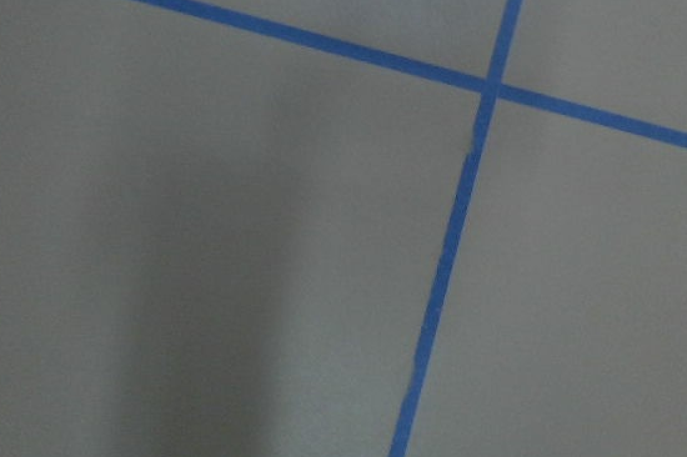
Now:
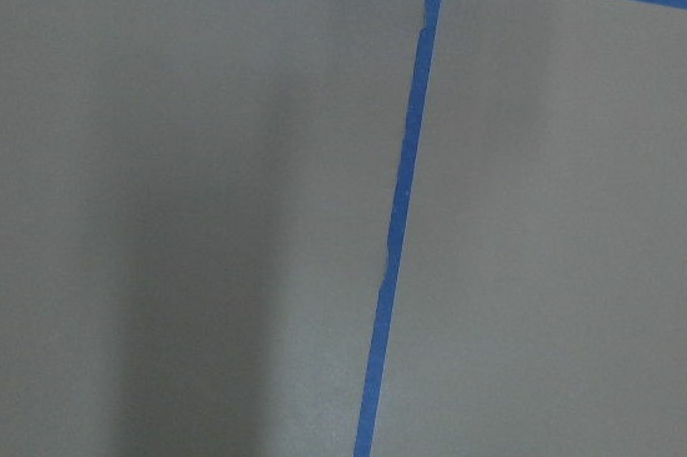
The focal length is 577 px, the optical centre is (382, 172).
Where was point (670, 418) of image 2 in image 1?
out of view
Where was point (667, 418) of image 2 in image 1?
out of view
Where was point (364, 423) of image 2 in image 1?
out of view
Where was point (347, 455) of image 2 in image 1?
out of view
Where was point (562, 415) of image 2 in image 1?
out of view
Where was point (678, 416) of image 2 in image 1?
out of view
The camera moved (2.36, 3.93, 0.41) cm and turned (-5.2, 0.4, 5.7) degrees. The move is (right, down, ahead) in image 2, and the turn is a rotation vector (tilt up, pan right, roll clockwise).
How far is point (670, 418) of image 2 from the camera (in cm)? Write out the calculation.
Match in image 1: out of view, so can't triangulate
Estimated depth ≈ 36.7 cm
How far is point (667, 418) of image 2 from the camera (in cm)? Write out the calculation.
Match in image 1: out of view, so can't triangulate
Estimated depth ≈ 36.6 cm
